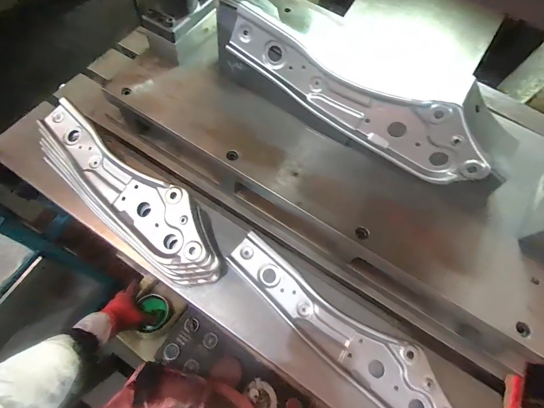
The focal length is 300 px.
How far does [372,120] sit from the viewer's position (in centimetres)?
48.9

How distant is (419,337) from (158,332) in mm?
497

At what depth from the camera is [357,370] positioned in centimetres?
52.4

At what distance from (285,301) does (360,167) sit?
26.7cm

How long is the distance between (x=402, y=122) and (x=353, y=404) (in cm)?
45.4

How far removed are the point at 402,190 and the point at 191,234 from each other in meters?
0.35

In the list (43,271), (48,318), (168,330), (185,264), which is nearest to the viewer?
(185,264)

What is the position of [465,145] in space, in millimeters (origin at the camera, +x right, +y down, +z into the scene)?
(271, -83, 451)

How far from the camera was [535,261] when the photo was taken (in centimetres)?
49.4

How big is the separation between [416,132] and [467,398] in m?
0.45

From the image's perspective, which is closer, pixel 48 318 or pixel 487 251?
pixel 487 251

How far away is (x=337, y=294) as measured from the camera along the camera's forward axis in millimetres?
558

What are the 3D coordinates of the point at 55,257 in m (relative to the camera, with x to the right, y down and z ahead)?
(-0.731, 0.179, 0.975)

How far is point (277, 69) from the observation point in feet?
1.63

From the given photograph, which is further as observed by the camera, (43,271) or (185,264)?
(43,271)

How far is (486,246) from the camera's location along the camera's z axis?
0.51m

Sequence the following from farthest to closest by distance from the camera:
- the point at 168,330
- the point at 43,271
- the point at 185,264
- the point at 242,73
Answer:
the point at 43,271
the point at 168,330
the point at 242,73
the point at 185,264

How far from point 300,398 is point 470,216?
0.45m

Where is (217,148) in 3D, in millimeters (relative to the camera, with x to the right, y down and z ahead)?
(-99, -100, 535)

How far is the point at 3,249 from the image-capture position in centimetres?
78.1

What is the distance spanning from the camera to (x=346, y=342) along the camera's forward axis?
534mm

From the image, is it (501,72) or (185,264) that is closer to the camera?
(185,264)

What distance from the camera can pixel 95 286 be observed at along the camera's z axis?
1205 mm
